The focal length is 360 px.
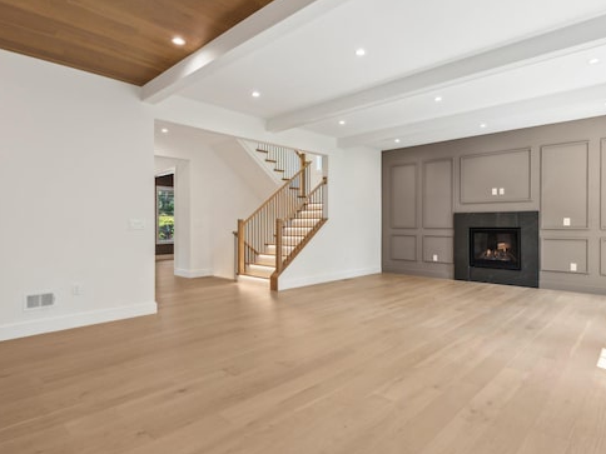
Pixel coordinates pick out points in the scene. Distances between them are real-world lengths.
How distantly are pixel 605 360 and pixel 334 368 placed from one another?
7.43ft

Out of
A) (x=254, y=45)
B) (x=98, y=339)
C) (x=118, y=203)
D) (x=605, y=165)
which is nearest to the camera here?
(x=254, y=45)

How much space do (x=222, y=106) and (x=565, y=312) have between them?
5466 mm

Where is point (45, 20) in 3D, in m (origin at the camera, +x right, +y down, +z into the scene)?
(-2.17, -1.74, 3.18)

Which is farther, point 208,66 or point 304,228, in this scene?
point 304,228

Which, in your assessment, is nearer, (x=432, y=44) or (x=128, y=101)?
(x=432, y=44)

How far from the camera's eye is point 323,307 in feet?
16.4

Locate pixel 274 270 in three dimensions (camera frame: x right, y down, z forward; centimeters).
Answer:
(-53, 84, 693)

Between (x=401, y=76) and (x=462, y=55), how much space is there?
2.46 feet

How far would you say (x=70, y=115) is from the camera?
4.11 meters

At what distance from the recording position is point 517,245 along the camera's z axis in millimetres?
6520

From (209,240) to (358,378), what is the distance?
20.6 ft

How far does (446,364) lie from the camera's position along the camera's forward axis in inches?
114

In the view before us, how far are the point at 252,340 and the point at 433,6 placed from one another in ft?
10.9

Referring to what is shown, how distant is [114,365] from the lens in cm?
298

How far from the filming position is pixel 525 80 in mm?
4361

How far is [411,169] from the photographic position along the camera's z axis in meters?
8.05

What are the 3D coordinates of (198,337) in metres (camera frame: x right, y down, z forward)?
(-1.06, 1.13, 3.73)

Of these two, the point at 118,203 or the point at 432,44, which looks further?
the point at 118,203

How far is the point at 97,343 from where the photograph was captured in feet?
11.6

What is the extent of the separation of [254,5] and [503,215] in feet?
18.9

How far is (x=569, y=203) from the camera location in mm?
5948

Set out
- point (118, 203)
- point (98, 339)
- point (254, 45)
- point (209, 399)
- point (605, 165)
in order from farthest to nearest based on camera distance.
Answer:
point (605, 165) > point (118, 203) > point (98, 339) > point (254, 45) > point (209, 399)
